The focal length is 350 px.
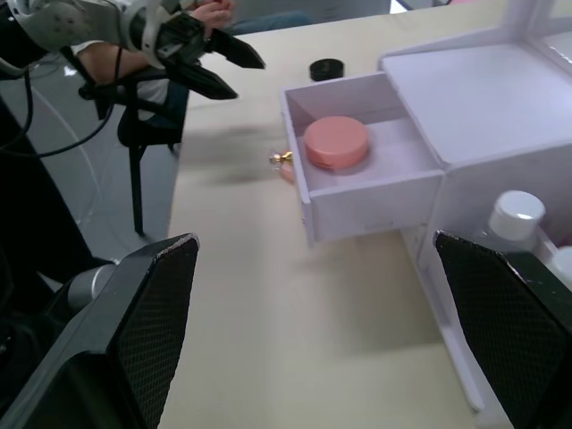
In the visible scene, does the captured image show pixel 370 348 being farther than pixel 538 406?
Yes

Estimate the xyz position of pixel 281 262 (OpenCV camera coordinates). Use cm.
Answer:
(-0.7, 4.7, 32.9)

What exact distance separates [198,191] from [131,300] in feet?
1.161

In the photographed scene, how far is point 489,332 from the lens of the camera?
0.257 ft

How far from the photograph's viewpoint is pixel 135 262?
74 mm

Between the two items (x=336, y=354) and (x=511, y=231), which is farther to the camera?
(x=336, y=354)

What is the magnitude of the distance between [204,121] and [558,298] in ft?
1.630

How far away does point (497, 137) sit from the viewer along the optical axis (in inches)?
8.90

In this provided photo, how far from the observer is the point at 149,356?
0.219 feet

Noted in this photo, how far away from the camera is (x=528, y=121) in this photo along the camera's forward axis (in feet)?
0.766

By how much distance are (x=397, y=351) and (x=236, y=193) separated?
23.2cm

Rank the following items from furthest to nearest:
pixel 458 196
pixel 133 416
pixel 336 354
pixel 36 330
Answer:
pixel 36 330
pixel 336 354
pixel 458 196
pixel 133 416

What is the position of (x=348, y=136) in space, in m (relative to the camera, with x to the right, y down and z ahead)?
(0.050, -0.063, 0.298)

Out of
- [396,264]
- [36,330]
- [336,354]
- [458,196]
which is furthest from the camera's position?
[36,330]

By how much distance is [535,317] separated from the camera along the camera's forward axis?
63 millimetres

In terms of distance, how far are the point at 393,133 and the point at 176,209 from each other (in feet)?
0.796

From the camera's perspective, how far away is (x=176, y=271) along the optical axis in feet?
0.274

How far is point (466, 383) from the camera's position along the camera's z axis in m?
0.232

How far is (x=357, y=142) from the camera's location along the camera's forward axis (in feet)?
0.953

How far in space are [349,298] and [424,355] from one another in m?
0.070

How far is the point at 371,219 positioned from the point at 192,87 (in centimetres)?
24.4

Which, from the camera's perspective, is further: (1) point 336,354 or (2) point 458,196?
(1) point 336,354

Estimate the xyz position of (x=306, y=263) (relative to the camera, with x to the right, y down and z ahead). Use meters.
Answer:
(0.016, 0.048, 0.325)
